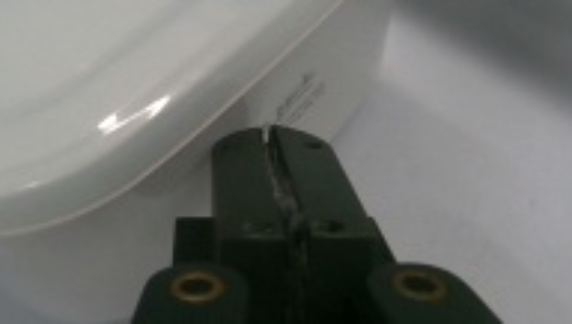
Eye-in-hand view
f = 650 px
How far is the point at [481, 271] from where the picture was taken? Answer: about 14cm
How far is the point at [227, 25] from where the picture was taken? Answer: about 9cm
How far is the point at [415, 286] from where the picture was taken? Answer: about 7cm
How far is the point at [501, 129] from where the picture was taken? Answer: about 16cm
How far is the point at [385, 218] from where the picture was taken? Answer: about 14cm
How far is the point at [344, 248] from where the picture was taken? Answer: about 8cm
